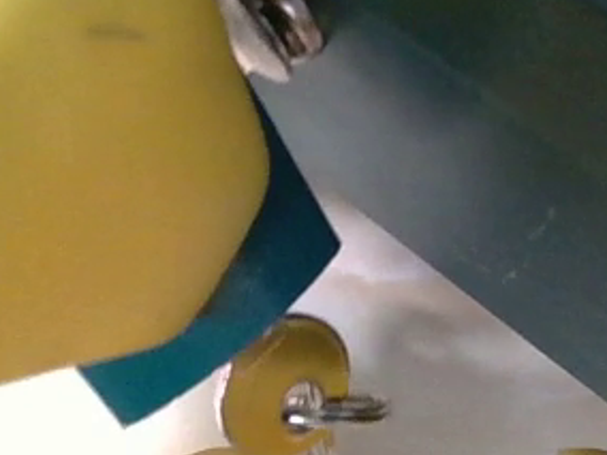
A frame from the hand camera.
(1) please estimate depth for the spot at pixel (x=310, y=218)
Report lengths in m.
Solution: 0.069 m
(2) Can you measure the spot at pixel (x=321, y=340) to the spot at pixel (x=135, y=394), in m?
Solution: 0.030 m
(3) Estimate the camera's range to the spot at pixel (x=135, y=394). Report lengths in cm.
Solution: 6.5 cm
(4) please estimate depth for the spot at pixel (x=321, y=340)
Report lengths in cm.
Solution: 9.1 cm
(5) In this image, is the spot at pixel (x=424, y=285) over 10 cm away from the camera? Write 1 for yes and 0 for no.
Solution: 1
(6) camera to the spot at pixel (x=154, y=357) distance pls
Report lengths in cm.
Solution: 6.4 cm
